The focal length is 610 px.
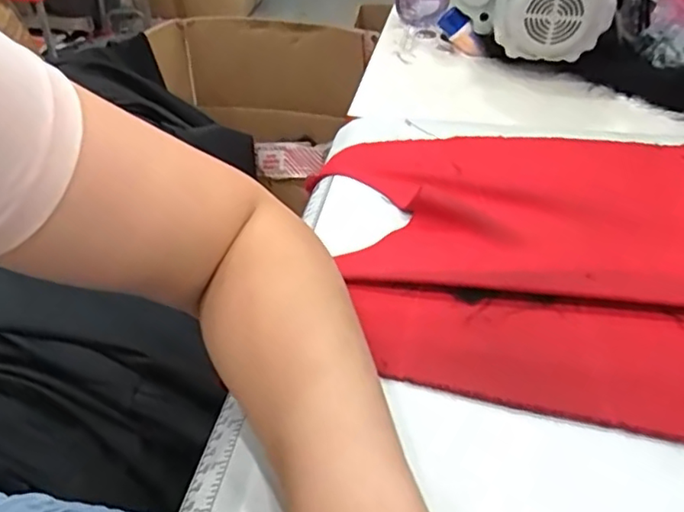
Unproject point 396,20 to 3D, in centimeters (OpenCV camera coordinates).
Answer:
(7.7, -33.5, 86.2)

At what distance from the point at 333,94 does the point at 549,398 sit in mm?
1306

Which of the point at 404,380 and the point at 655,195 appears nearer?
the point at 404,380

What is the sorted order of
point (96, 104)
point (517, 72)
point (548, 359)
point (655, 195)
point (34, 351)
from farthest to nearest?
point (517, 72)
point (34, 351)
point (655, 195)
point (548, 359)
point (96, 104)

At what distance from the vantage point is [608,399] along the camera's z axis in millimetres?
322

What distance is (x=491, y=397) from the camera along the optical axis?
321mm

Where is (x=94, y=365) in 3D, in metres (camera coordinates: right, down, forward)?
(-0.253, 0.111, 0.625)

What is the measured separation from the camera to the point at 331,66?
4.914 feet

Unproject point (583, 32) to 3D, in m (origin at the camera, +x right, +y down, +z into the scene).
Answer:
(0.259, -0.241, 0.658)

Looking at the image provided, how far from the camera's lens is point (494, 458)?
32.9 centimetres

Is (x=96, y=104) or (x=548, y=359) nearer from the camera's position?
(x=96, y=104)

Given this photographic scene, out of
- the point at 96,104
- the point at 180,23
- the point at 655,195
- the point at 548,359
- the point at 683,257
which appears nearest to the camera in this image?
the point at 96,104

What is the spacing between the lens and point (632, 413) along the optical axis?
1.029 feet

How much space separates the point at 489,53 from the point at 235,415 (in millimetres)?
599

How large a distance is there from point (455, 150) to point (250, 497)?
358 millimetres

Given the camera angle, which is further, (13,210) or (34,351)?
(34,351)

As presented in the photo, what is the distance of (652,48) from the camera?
735mm

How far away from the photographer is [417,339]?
35.5 cm

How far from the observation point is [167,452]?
1.921ft

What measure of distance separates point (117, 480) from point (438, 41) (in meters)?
0.639

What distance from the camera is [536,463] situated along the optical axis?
12.67 inches

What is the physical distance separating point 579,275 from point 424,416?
0.139m

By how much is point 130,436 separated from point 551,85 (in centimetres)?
58.0
